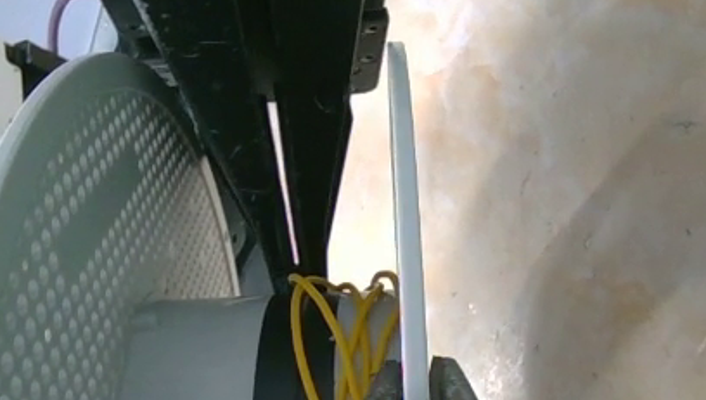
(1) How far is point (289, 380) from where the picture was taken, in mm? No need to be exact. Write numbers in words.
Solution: One hundred sixty-two millimetres
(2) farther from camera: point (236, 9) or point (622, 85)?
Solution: Point (622, 85)
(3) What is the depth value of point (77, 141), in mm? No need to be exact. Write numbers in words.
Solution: One hundred fifty-six millimetres
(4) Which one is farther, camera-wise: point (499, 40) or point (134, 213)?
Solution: Point (499, 40)
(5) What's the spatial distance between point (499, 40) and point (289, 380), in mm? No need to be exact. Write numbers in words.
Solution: One hundred ninety millimetres
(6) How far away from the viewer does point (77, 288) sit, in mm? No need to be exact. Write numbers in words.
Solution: One hundred forty-six millimetres
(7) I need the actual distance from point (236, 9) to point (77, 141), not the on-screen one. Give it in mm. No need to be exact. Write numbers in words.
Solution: Forty-five millimetres
